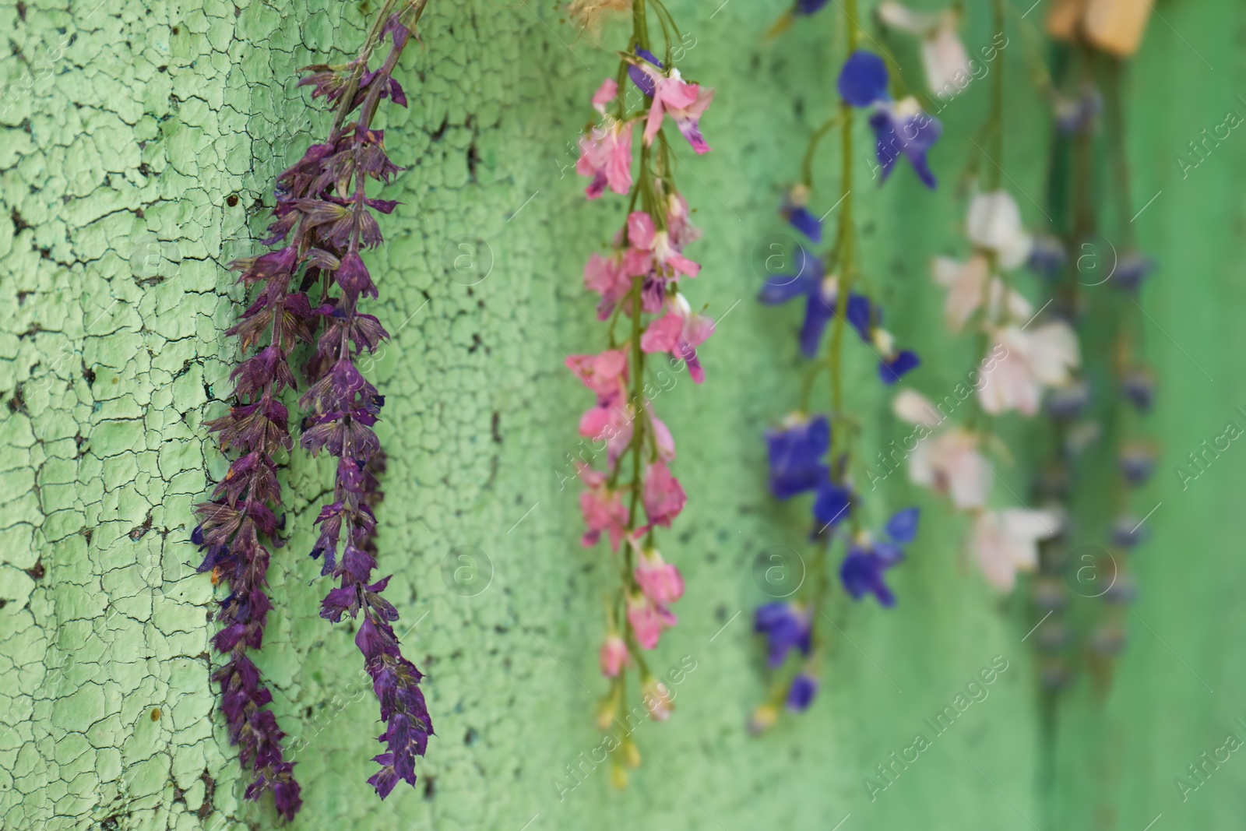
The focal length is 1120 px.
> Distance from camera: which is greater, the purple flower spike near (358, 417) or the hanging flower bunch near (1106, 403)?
hanging flower bunch
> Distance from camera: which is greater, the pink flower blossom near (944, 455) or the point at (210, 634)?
pink flower blossom near (944, 455)
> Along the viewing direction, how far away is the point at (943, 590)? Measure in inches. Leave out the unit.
15.1
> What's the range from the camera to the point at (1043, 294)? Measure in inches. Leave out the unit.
14.9
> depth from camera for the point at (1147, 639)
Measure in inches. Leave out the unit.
14.8
